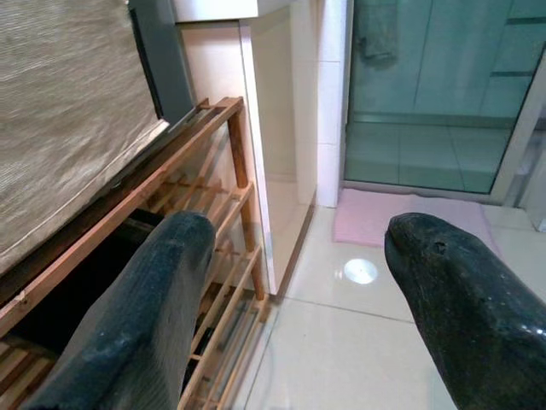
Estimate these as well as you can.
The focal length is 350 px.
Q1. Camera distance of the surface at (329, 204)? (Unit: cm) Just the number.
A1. 129.8

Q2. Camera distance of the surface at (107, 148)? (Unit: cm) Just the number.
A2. 35.3

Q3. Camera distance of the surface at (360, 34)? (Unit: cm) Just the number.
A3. 121.4

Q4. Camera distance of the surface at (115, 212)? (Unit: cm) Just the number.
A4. 36.0

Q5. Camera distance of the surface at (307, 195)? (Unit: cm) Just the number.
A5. 113.0

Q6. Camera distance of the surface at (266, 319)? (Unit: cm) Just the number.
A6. 94.3

